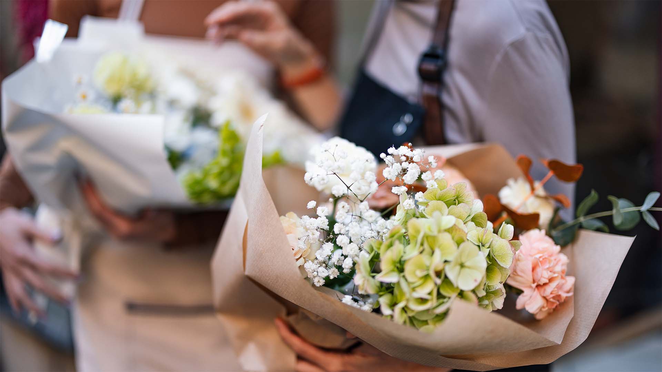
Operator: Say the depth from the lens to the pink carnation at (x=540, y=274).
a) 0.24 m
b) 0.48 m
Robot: b)
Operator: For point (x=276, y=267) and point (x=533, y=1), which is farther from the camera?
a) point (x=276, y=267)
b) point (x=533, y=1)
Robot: b)
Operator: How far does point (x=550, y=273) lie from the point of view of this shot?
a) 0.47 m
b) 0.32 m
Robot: a)
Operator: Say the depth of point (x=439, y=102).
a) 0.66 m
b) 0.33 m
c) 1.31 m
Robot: a)
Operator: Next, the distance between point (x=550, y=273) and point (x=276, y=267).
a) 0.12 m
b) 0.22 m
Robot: b)
